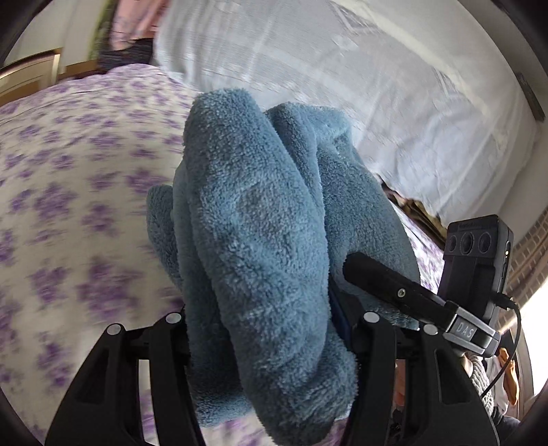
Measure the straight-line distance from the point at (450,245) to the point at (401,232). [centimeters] Just about 9.7 centimetres.
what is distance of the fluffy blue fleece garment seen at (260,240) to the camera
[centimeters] Maybe 7.0 centimetres.
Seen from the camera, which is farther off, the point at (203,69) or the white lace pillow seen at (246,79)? I don't see a white lace pillow.
